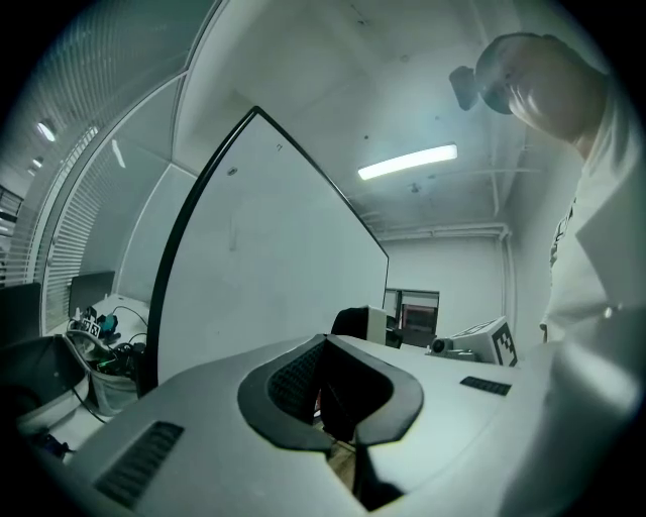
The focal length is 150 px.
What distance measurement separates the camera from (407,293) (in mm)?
2866

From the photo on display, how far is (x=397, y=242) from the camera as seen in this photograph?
3.14 meters

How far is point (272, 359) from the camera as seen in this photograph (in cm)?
7.1

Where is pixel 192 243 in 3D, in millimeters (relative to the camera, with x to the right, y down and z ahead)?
(-226, -26, 215)

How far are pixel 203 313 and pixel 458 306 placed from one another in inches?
131.62

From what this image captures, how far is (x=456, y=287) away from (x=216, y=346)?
3330 mm

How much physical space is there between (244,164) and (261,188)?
0.07 meters

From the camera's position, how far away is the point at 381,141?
6.541ft

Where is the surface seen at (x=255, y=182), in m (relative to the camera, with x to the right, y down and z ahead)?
(-0.154, -0.175, 0.310)

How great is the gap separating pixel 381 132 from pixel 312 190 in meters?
2.37

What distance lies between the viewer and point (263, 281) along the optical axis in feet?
1.09

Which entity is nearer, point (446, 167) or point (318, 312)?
point (318, 312)

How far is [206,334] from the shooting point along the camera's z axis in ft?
0.74

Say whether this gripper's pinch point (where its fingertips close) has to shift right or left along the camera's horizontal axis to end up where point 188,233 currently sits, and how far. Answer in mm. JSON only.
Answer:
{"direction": "left", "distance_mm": 238}

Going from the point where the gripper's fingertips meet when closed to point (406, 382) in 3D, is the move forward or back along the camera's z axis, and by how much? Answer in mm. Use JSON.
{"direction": "back", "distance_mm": 60}

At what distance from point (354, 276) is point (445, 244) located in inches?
114.30

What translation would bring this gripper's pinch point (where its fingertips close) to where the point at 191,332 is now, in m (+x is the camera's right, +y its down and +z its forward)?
(-0.241, 0.078, 0.094)

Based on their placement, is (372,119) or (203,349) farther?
(372,119)

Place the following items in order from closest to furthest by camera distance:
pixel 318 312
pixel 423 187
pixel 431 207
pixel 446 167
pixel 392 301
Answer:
pixel 318 312, pixel 446 167, pixel 423 187, pixel 431 207, pixel 392 301

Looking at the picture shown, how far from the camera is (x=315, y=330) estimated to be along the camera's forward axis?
1.560 ft

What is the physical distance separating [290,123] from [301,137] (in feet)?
1.04

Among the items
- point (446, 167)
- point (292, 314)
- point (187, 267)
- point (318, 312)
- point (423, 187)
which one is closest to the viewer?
point (187, 267)

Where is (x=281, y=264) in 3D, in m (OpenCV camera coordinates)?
(-0.105, 0.013, 0.373)

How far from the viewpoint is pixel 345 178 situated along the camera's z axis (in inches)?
115.12

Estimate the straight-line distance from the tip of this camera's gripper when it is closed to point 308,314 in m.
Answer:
0.36

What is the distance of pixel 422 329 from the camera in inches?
98.84

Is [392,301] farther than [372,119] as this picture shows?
Yes
